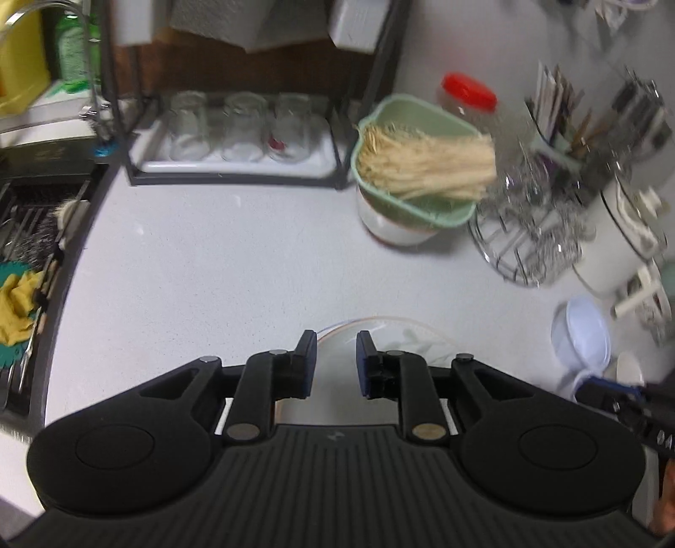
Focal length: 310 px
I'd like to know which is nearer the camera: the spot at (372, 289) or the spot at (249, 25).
spot at (249, 25)

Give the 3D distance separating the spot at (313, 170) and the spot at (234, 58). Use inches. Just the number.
7.2

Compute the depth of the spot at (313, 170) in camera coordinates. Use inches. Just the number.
15.6

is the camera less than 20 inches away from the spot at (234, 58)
yes

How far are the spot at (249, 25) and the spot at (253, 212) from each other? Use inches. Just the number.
8.4

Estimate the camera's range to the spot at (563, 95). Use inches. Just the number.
13.5

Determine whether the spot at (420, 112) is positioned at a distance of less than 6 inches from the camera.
no

